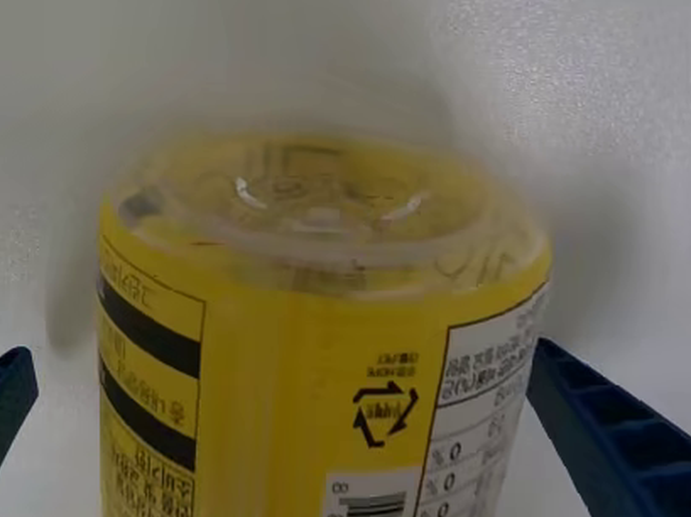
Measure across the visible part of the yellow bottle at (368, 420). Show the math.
True size ≈ 5.4 cm
Opposite edges: (102, 420), (516, 420)
Size in the image = 516 − 102 = 414 px
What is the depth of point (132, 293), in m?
0.08
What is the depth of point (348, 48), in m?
0.12
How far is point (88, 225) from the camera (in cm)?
13.2
